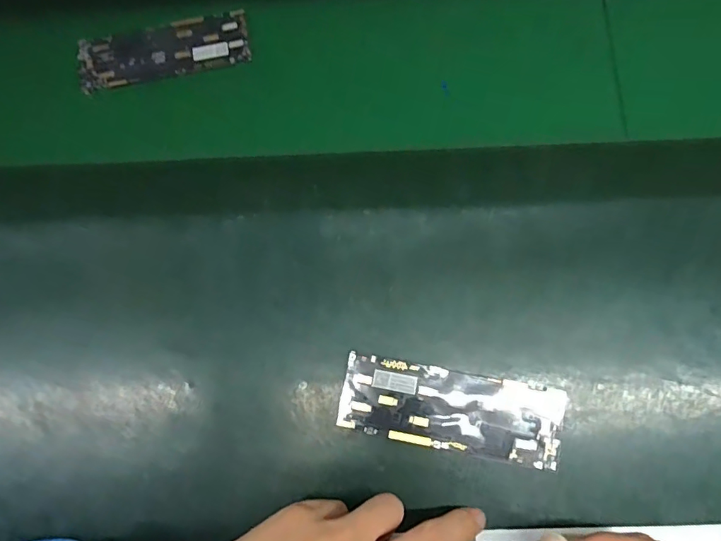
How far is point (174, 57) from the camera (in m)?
0.34
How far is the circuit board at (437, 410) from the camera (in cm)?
27.7
